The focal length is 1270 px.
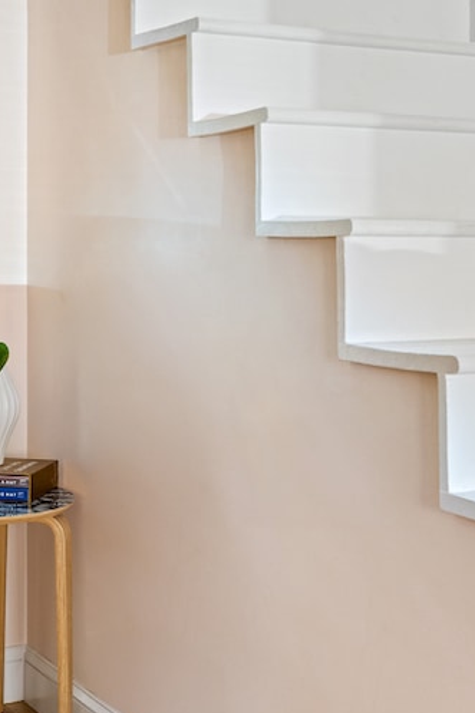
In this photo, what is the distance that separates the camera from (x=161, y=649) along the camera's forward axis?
2.32m

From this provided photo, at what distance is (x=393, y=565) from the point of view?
1.72 metres

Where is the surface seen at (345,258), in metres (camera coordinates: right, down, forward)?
(0.15, -0.13, 1.76)

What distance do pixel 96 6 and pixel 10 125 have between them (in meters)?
0.41

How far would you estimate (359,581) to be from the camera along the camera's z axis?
5.85 feet

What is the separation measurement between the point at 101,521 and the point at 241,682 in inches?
22.5

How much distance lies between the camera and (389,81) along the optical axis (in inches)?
95.1

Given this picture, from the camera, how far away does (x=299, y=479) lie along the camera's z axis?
1909 mm

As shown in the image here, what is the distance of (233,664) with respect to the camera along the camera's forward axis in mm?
2094

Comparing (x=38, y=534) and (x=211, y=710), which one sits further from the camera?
(x=38, y=534)

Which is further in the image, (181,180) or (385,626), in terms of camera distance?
(181,180)

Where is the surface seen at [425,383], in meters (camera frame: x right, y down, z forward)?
(0.24, 0.03, 1.65)

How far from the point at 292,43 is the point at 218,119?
1.07ft

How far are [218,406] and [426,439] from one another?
0.54 metres

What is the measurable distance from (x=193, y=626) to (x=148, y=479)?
0.94 ft

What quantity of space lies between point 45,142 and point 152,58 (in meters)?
0.51

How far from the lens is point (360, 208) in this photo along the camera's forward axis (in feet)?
6.85

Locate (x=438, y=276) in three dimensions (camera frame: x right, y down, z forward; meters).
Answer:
(0.29, -0.12, 1.85)

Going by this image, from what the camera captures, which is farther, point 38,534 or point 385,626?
point 38,534

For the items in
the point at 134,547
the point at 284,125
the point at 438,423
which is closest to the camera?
the point at 438,423

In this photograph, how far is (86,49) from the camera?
2.54 meters

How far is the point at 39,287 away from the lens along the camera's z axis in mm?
2773

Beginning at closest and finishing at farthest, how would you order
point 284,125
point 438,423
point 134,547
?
point 438,423
point 284,125
point 134,547
